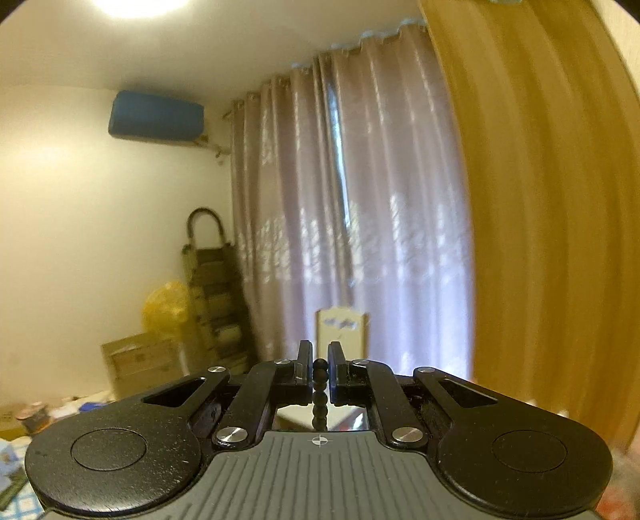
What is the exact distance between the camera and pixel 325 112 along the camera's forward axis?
1.739 metres

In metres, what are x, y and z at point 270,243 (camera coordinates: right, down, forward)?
(-0.356, -0.227, 2.123)

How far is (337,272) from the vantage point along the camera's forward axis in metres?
1.792

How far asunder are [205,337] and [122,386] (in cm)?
86.2

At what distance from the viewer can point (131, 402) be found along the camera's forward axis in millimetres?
60

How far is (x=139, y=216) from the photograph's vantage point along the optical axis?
5.968ft

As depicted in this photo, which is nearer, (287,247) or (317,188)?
(317,188)

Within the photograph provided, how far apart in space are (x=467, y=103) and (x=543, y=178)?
9.49 inches

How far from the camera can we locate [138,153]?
1.792 meters

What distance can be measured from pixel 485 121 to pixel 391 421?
0.692 meters

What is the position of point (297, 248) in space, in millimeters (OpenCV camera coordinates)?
(-151, -177, 1976)

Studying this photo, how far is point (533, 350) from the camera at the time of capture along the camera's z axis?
1.705ft

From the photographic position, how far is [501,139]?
51.0cm

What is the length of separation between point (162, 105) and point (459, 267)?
7.547 feet

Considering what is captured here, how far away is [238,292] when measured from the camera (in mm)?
2406

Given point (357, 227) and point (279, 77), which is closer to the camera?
point (357, 227)

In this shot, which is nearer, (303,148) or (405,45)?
(405,45)

